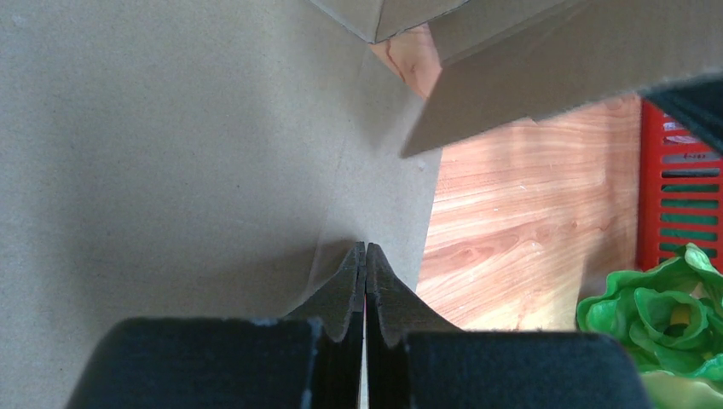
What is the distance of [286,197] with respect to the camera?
0.434 feet

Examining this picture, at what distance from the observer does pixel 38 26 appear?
9.0cm

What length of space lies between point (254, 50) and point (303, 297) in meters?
0.089

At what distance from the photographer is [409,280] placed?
17.3cm

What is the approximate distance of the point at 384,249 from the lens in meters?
0.162

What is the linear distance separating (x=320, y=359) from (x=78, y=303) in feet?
0.308

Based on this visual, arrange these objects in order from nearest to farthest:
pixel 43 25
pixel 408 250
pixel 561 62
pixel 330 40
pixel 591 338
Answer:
pixel 591 338 < pixel 43 25 < pixel 561 62 < pixel 330 40 < pixel 408 250

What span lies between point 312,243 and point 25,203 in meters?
0.082

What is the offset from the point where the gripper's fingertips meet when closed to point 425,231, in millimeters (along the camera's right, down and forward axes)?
(29, -6, 30)

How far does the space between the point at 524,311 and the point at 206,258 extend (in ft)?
0.663

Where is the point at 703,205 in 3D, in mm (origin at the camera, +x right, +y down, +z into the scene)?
(307, -2, 333)

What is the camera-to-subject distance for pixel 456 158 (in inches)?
7.65

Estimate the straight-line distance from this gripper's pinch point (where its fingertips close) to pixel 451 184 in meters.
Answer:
0.068

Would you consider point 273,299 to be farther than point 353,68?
No

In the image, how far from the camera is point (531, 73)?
126 mm

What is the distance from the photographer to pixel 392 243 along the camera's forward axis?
16.5 cm

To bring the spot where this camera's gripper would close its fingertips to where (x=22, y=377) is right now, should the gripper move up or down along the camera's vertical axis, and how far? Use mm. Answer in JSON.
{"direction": "down", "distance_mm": 24}

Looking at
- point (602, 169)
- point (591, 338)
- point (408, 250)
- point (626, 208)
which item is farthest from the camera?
point (626, 208)

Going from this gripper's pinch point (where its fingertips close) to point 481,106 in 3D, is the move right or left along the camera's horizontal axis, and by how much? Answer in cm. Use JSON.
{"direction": "right", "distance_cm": 4.4}

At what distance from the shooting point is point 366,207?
0.155 m

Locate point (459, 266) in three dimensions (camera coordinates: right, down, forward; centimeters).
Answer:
(4.8, 3.1, 19.6)

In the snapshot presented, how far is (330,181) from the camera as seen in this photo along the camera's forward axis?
14.4 cm

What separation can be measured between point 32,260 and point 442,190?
6.18 inches

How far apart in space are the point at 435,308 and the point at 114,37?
16.5 centimetres

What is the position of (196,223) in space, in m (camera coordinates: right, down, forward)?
(-0.053, 0.005, 0.113)

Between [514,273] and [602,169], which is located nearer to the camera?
[514,273]
